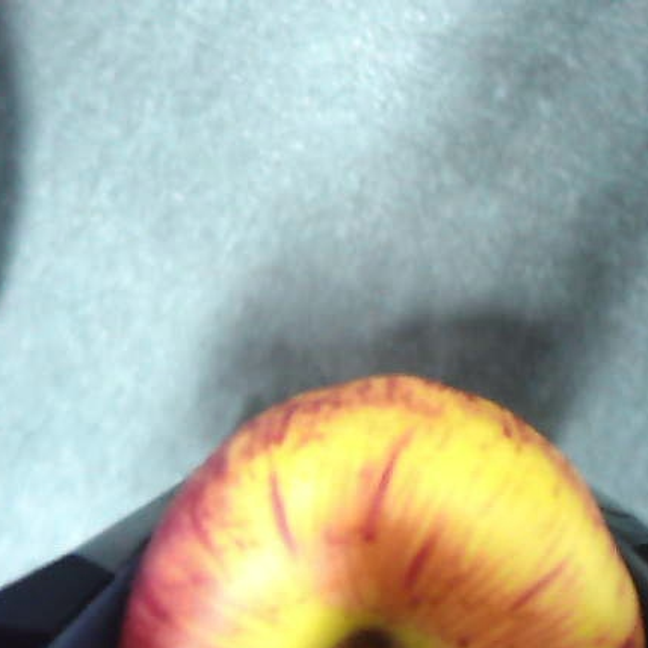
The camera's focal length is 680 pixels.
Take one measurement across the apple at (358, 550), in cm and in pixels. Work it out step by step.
Physical size ≈ 5.8 cm
Endpoints: (147, 550), (617, 550)
Size in the image = 617 - 147 = 470 px
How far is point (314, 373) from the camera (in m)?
0.138
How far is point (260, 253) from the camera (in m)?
0.135
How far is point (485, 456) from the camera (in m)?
0.080
